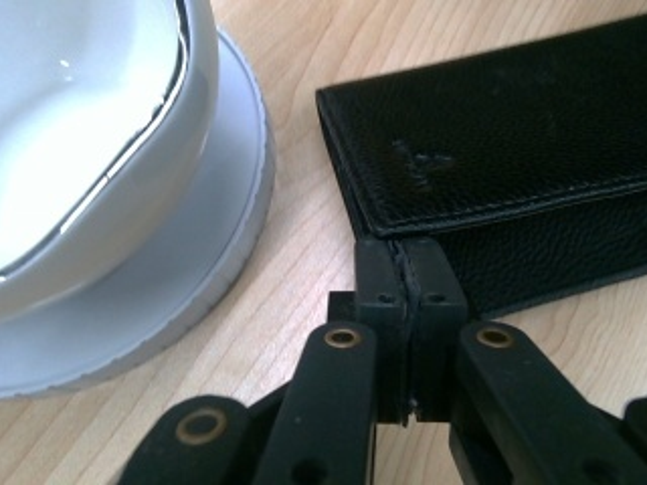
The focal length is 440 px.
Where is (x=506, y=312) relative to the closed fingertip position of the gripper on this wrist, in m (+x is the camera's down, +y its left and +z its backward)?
(0.015, -0.043, -0.026)

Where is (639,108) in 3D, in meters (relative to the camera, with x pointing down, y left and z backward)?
(-0.036, -0.084, -0.111)

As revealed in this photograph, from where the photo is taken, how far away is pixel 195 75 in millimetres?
105

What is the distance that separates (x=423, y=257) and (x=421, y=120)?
0.052m

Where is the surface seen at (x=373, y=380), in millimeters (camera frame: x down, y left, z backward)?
(20, -7, -62)

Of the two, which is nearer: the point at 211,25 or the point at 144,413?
the point at 211,25

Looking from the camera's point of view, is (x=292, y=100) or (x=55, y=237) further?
(x=292, y=100)

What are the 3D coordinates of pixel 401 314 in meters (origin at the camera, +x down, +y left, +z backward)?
(0.013, -0.014, -0.077)

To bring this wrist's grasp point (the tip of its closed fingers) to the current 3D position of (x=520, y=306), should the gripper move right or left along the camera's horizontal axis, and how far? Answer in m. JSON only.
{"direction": "right", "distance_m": 0.049}

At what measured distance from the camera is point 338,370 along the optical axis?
2.53 inches

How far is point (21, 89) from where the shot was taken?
0.166 metres

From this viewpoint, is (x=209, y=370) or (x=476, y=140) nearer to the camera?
(x=476, y=140)

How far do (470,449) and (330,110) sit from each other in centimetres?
10.9

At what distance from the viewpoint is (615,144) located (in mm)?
101

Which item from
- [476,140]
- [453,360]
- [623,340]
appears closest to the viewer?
[453,360]

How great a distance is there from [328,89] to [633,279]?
0.411 feet

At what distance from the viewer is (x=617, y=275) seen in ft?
0.457

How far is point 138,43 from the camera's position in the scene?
0.159 meters

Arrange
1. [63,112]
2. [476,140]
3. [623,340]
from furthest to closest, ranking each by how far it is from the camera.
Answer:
[63,112] → [623,340] → [476,140]

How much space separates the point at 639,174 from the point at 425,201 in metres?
0.049

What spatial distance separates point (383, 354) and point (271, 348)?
0.260 feet

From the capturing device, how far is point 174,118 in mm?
101

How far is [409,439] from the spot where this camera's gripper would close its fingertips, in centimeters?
6.1

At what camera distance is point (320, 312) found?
152 millimetres

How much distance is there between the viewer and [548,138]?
105mm

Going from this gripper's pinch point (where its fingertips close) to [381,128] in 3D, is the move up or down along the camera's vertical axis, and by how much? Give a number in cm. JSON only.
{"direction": "up", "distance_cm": 4.0}

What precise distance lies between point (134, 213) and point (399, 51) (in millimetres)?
136
